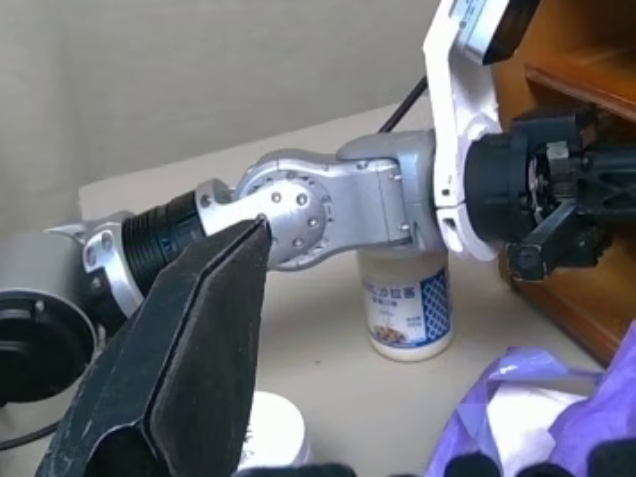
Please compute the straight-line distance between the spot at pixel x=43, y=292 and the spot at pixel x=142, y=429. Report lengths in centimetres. 23.6 cm
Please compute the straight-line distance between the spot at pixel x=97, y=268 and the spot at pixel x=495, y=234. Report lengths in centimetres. 16.3 cm
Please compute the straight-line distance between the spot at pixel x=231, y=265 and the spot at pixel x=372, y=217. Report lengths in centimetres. 20.6 cm
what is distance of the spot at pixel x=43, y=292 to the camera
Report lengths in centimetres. 28.5 cm
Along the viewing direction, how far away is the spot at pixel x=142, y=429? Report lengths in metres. 0.067 m
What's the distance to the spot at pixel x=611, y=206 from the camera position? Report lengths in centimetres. 22.8 cm
